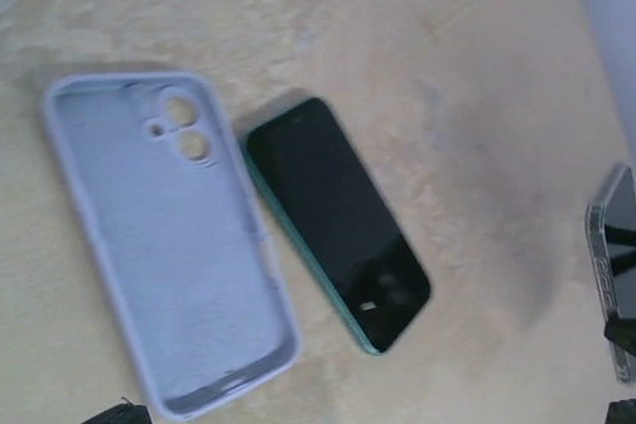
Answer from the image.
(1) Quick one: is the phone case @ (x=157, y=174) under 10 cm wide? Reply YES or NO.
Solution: YES.
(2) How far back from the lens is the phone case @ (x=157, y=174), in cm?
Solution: 22.4 cm.
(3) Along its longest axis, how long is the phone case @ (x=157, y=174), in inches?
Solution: 6.0 in.
